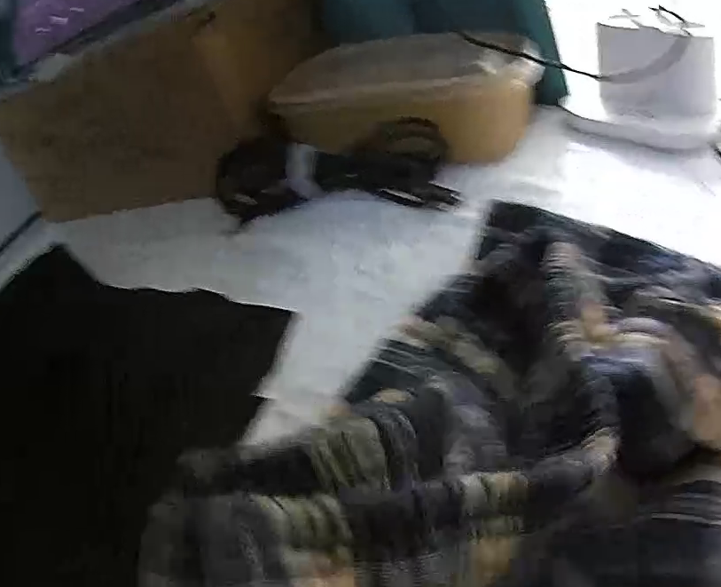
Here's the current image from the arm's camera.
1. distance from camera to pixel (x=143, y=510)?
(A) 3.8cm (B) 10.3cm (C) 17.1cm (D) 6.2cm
(C)
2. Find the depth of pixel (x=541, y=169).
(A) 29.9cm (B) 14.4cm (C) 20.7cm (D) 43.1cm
(A)
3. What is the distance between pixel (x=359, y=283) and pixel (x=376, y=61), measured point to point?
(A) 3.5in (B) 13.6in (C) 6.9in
(C)
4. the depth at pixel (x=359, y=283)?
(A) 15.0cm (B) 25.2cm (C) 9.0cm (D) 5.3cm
(B)
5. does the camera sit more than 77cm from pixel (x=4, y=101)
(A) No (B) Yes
(A)
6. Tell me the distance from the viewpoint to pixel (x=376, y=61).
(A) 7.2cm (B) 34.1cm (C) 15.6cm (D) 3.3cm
(B)
